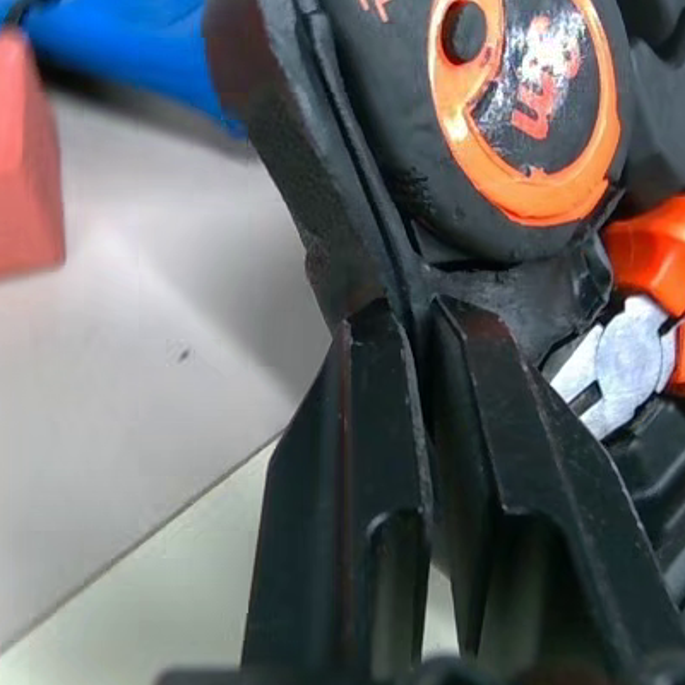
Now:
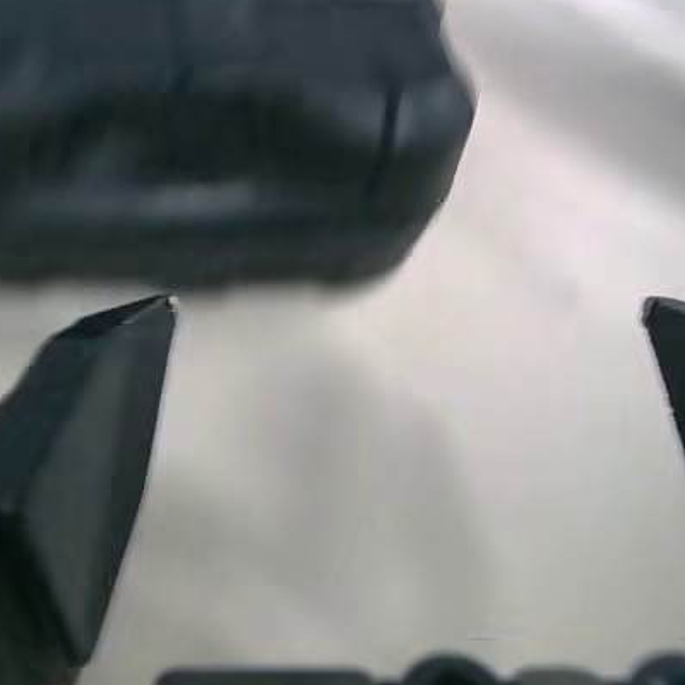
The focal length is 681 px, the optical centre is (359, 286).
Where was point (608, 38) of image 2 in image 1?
out of view
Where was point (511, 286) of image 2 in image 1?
out of view
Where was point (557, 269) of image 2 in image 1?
out of view
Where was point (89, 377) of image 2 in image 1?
on the gripper
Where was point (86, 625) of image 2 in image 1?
on the gripper
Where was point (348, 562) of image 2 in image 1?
out of view
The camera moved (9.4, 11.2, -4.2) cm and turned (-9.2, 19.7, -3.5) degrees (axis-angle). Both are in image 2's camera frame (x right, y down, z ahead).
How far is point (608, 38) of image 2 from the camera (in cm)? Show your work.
Match in image 1: out of view, so can't triangulate
Depth: about 32.8 cm
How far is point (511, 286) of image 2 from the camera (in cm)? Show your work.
Match in image 1: out of view, so can't triangulate
Depth: about 19.7 cm
